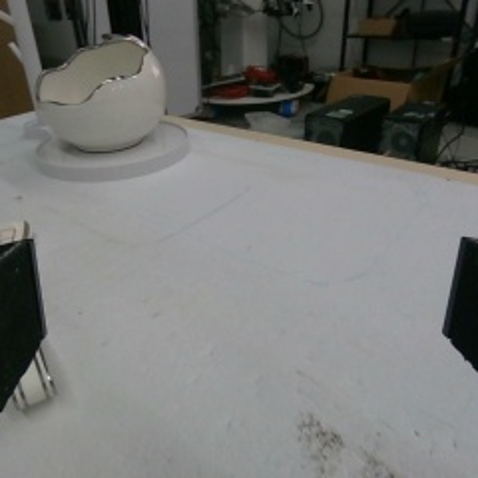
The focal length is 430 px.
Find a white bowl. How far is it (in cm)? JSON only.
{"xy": [98, 94], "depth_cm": 39.3}
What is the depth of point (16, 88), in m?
1.67
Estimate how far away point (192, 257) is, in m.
0.29
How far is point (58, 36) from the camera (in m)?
2.24
